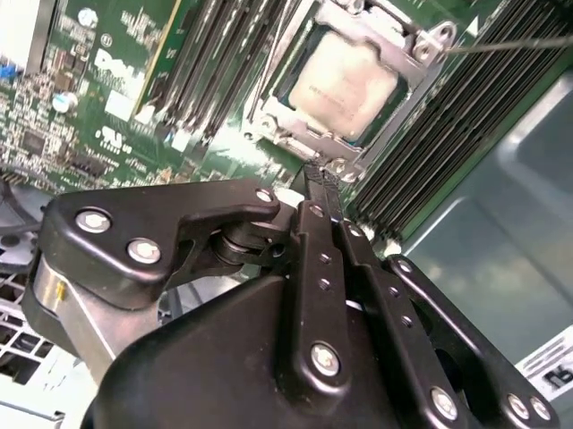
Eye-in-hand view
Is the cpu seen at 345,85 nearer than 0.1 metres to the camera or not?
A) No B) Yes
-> A)
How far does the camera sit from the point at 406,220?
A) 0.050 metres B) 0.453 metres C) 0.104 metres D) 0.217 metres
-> D)
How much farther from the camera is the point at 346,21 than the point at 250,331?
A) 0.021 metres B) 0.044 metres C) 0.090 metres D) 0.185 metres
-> C)
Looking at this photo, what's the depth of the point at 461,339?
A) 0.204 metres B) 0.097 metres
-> B)
